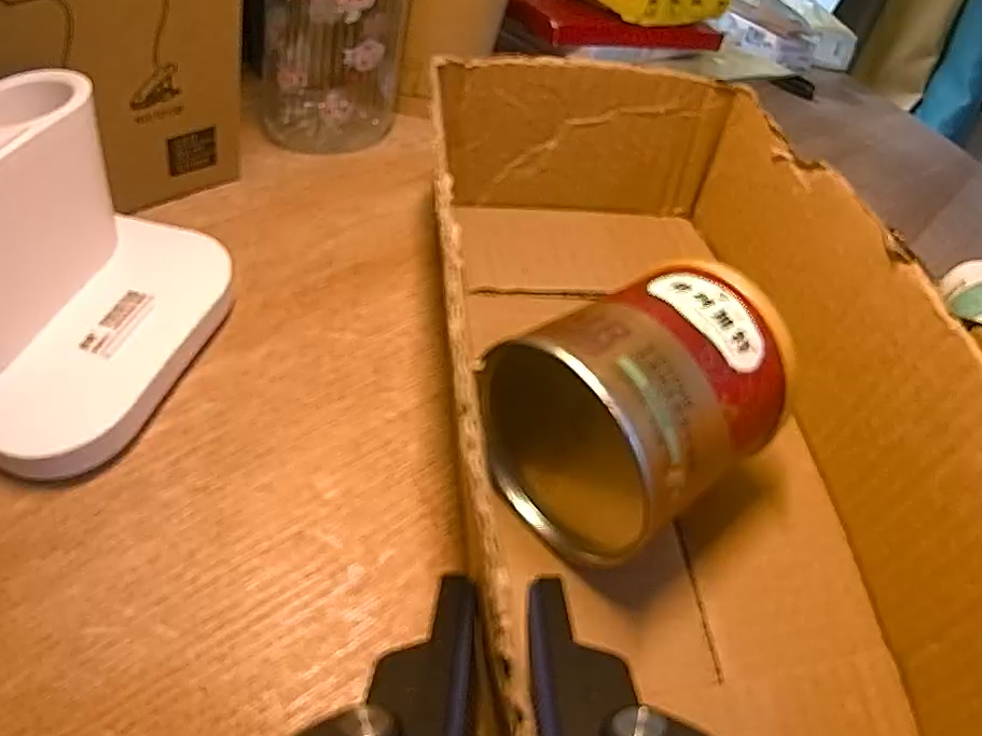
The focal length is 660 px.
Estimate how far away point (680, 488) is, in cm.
13.0
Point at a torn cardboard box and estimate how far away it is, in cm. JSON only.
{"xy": [876, 427], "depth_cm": 16.6}
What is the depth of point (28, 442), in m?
0.139
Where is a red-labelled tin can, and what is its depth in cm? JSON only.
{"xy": [631, 410], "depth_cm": 12.2}
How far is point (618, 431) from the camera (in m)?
0.122
